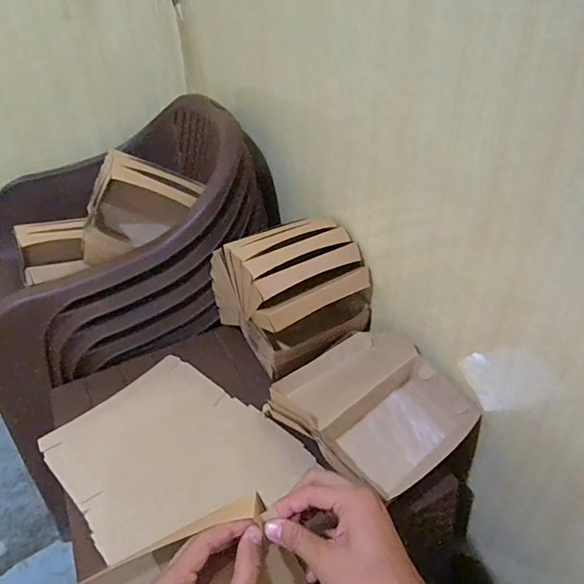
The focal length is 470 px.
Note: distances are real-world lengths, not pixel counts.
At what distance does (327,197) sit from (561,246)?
17.13 inches

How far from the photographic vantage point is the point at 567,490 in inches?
20.83

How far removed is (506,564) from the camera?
2.164ft

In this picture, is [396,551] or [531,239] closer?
[396,551]

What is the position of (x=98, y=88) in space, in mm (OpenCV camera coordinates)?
(-500, -524, 1222)

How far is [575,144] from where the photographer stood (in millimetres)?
398

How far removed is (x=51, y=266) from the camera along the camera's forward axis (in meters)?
0.86

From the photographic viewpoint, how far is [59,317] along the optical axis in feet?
2.58

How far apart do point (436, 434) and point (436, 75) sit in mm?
450

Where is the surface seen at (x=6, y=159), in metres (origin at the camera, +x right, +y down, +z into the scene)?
(-0.736, -0.342, 1.222)

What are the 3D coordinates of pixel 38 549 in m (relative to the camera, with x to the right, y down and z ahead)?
(-0.632, 0.642, 1.186)

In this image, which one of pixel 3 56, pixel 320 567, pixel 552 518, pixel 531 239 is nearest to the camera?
pixel 320 567

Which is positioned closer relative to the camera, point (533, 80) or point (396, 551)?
point (396, 551)

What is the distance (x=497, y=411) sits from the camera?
595mm

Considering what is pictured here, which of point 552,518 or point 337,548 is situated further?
point 552,518

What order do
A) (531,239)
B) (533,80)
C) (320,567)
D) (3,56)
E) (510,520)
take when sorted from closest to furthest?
1. (320,567)
2. (533,80)
3. (531,239)
4. (510,520)
5. (3,56)

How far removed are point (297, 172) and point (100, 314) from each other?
432 mm

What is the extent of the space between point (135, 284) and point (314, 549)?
0.60 m

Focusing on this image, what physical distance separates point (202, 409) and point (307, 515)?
0.33 metres

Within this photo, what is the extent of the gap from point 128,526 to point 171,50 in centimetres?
108.2

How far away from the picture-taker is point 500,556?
665 mm

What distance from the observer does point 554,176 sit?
16.51 inches

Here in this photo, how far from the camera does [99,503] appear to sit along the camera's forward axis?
1.960 feet
